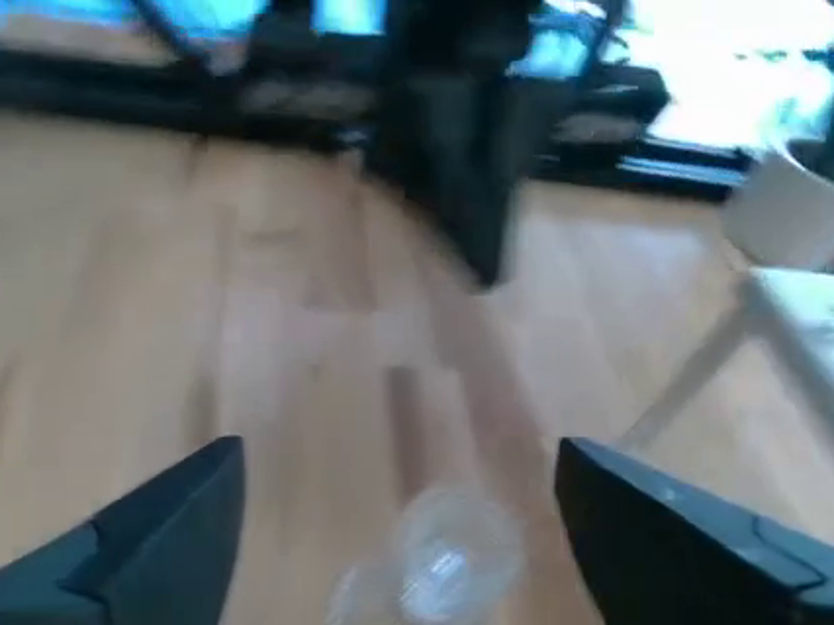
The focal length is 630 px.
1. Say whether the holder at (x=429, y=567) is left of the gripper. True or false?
false
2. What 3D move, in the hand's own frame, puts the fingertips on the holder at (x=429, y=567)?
2.4 cm to the right; 13.0 cm down; 13.1 cm forward
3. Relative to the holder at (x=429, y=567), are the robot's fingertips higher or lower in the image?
higher
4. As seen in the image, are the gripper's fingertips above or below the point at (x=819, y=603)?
above
